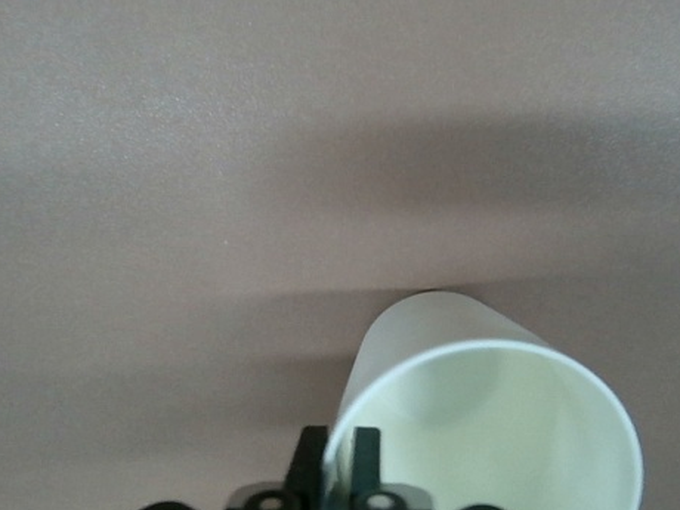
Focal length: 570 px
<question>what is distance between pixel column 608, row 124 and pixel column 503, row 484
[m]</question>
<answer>0.127 meters</answer>
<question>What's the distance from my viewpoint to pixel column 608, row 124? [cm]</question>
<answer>19.5 centimeters</answer>
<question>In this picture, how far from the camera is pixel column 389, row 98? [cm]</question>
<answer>19.5 centimeters</answer>
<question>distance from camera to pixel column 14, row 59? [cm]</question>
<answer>19.5 centimeters</answer>
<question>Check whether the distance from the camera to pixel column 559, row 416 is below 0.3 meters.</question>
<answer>yes</answer>
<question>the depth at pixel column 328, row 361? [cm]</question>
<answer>21.4 centimeters</answer>
